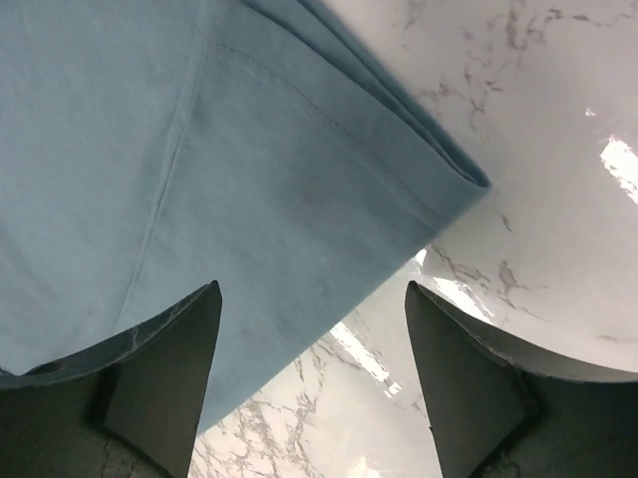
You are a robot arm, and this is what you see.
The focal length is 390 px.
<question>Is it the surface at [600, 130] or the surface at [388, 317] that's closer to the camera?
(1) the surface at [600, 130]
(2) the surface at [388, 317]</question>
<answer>(1)</answer>
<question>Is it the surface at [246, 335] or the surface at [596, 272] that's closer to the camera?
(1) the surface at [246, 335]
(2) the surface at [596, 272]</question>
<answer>(2)</answer>
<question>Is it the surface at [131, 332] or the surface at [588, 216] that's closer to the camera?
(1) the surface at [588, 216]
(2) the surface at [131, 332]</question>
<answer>(2)</answer>
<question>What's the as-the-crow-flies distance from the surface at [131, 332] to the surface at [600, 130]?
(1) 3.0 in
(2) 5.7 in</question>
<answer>(2)</answer>
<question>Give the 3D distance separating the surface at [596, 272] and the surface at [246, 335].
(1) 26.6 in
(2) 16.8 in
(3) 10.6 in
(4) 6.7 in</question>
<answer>(4)</answer>
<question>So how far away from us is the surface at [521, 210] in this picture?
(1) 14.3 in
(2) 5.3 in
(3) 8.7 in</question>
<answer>(2)</answer>
